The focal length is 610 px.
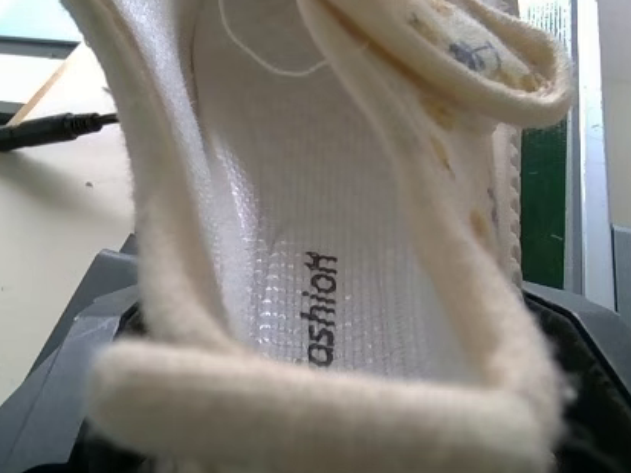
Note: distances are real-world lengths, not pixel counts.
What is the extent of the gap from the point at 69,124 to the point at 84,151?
17 millimetres

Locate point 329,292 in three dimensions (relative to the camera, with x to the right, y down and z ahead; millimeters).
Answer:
(2, 8, 87)

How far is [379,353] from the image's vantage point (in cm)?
8.0

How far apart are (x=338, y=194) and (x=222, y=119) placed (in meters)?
0.022

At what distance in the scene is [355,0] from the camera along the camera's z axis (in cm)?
7.8

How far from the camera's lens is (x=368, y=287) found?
0.087 metres

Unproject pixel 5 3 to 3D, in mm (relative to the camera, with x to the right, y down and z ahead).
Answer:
(-223, -168, 429)

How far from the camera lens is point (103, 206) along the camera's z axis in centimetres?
22.2

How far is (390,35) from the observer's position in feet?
0.264

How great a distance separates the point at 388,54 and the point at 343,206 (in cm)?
2.3

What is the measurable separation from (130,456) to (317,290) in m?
0.035

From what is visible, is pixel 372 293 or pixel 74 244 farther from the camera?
pixel 74 244

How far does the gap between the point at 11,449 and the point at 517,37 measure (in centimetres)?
8.8

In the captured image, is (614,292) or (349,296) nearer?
(349,296)

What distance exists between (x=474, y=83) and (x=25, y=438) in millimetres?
70

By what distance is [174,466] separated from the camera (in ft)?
0.202

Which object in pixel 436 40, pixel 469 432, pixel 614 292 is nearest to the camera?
pixel 469 432

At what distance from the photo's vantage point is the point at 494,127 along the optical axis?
0.090m

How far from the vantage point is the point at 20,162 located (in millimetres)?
237

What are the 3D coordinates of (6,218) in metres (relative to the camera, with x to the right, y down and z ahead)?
(-0.114, -0.007, 0.218)

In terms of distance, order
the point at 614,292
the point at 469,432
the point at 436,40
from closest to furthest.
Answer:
the point at 469,432 → the point at 436,40 → the point at 614,292

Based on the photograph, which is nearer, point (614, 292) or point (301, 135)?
point (301, 135)

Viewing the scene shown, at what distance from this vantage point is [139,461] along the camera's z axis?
6.5 cm
